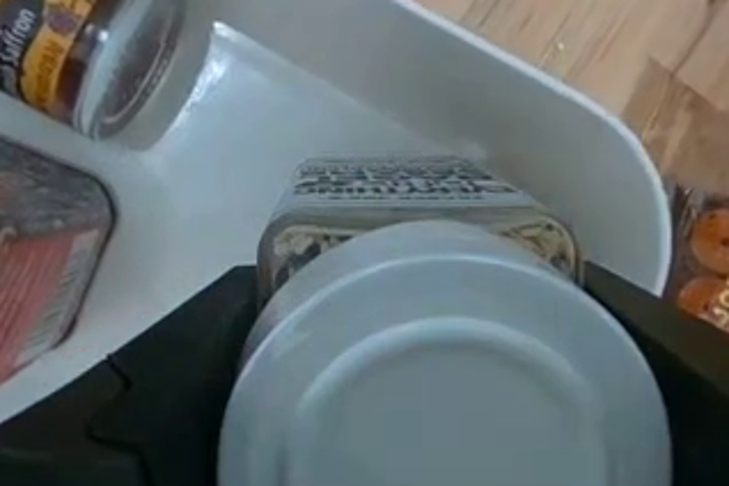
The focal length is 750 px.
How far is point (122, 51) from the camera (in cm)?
15.7
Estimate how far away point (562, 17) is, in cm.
19.9
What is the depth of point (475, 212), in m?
0.10
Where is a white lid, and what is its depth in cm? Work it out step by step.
Pixel: (448, 429)
Endpoints: (232, 397), (659, 397)
Size in the image = 659 - 232 = 427 px
True size: about 4.1 cm
Distance = focal length * true size / size in the image = 750 * 4.1 / 427 = 7.2 cm
